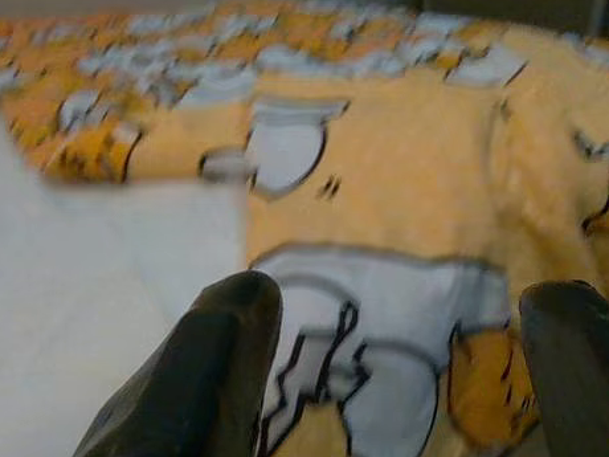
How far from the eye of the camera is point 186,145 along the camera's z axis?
556mm

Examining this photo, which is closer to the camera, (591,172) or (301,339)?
(301,339)

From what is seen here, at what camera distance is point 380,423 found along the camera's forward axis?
1.248 feet

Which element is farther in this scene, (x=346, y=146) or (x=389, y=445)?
(x=346, y=146)

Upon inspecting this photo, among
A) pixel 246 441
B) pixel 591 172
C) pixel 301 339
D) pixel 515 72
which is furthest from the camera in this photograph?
pixel 515 72

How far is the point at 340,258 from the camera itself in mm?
414

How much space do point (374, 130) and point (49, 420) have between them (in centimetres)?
34.7

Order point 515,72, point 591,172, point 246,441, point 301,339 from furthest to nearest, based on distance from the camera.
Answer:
point 515,72 > point 591,172 > point 301,339 > point 246,441

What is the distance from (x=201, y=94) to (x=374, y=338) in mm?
506

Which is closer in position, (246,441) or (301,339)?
(246,441)

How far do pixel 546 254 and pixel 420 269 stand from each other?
145mm

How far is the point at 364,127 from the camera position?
51.3 cm

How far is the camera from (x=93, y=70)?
907 millimetres

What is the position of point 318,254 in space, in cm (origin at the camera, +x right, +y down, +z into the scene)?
(1.1, 2.1, 41.7)

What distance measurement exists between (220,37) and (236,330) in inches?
41.12

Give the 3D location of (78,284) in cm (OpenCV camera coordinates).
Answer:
(-17.5, 4.4, 43.6)

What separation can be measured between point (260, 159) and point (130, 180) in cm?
15.1

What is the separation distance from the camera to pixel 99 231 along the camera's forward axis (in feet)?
1.65

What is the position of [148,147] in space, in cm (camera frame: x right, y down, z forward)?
(-15.5, -8.0, 56.3)

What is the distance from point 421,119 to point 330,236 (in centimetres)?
16.1

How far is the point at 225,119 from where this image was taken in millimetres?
587

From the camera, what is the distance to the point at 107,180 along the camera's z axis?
57.6 centimetres

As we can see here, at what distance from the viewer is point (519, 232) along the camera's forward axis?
46.6 cm
